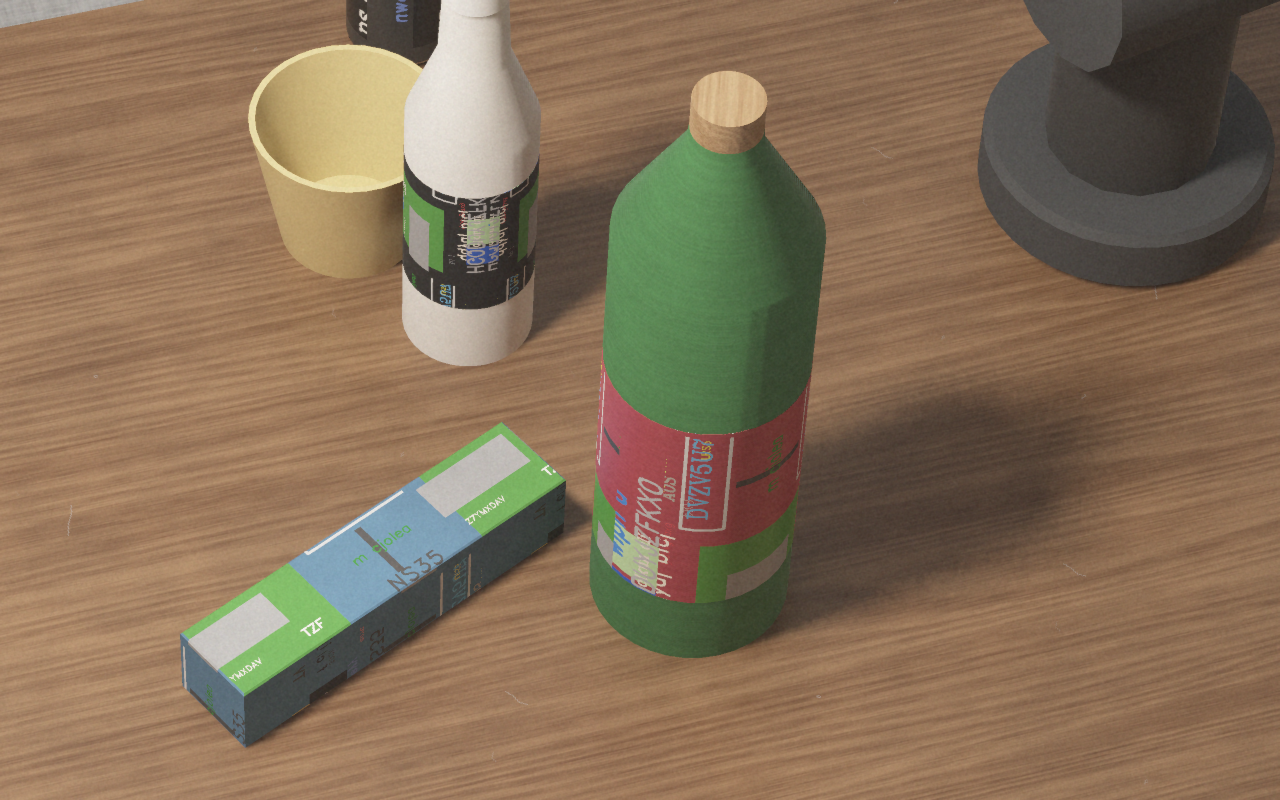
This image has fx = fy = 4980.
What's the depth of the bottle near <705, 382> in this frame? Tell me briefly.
Looks like 203 centimetres.
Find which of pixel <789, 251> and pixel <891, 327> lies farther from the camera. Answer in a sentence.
Pixel <891, 327> is further.
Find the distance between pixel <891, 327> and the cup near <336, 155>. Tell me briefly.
~27 centimetres
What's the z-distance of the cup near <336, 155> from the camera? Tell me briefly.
233 centimetres, roughly.
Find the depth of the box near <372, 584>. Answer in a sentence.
Its depth is about 214 centimetres.
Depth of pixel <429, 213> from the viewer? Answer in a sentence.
Its depth is about 220 centimetres.
